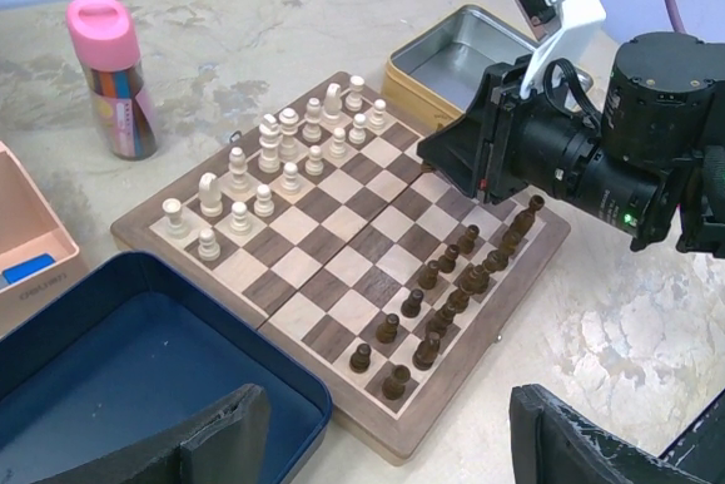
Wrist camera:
The fingertips would come level with the blue box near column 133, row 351 after a forward move of 15.6 cm.
To grasp the blue box, the jaws have to slide left.
To line up with the board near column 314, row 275, the gripper must shift left.
Looking down the gripper's axis, the fingertips are behind the board by 22.5 cm.
